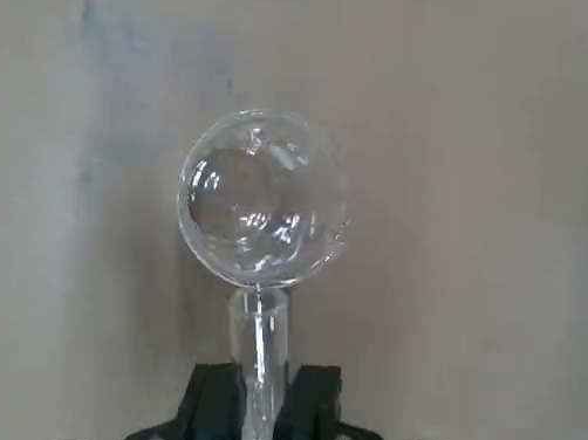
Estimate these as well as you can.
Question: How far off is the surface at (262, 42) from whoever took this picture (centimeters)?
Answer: 28.8 cm

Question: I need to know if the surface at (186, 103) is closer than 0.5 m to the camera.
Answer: yes

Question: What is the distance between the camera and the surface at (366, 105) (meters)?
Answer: 0.310 m

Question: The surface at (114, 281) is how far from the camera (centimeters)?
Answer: 27.2 cm

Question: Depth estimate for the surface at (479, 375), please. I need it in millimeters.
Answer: 352 mm

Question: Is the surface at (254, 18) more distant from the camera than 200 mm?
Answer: yes

